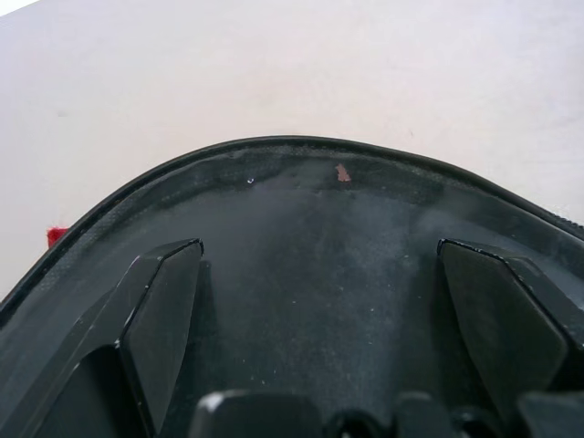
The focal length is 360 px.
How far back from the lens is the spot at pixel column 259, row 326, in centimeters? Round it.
It's 10 centimeters away.
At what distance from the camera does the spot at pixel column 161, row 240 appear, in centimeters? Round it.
The depth is 11 centimeters.
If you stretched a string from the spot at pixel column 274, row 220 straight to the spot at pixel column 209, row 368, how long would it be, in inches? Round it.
My estimate is 2 inches.
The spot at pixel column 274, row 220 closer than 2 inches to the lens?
No
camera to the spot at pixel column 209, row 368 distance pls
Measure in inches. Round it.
Estimated at 4 inches.
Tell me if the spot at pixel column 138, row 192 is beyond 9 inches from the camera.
No
